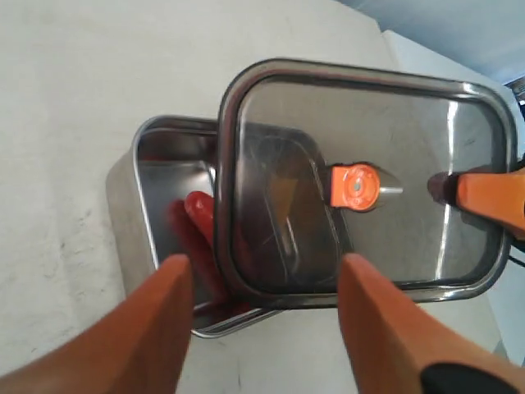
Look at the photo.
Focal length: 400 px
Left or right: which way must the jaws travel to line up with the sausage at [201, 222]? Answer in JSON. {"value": "left"}
